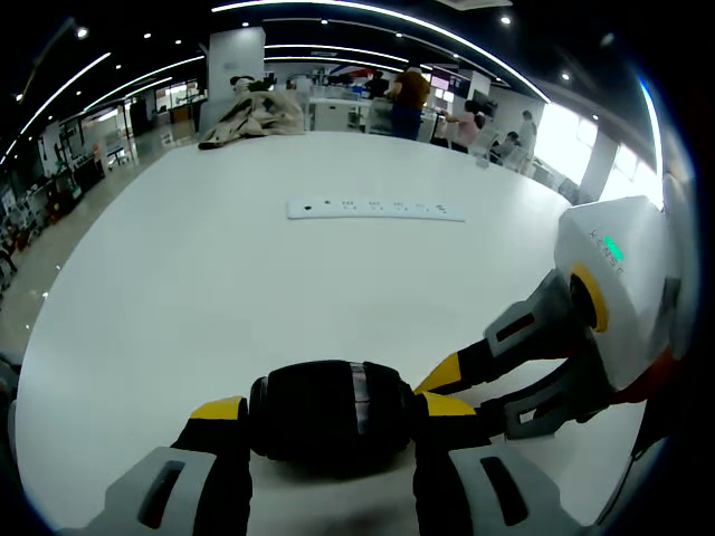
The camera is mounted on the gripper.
Operator: Estimate depth: pixel (431, 107). No need to be exact. Tell me briefly.
Robot: I'd say 2474 mm.
Operator: How far away does pixel (364, 175) sit from the point where this was shot? No need to be exact. Tell me briefly.
Robot: 438 mm from the camera.
Operator: Tell me how far into the scene pixel (315, 307) sits, measured from the camera. No need to be exact. Tell me briefly.
Robot: Somewhere near 213 mm.
Operator: 20 mm: is pixel (486, 447) farther than that from the camera? Write 1 for yes and 0 for no.
Robot: 1
Operator: What's the additional depth of pixel (447, 179) compared with pixel (268, 188)? No need to be exact. Tell me briefly.
Robot: Something like 143 mm.
Operator: Where along the depth axis is pixel (411, 312), counting from the camera? No need to be exact. Tell me briefly.
Robot: It's 220 mm away.
Operator: How far off is pixel (447, 179) from pixel (411, 312)? No need to be exact. Tell me briefly.
Robot: Best guess: 458 mm.
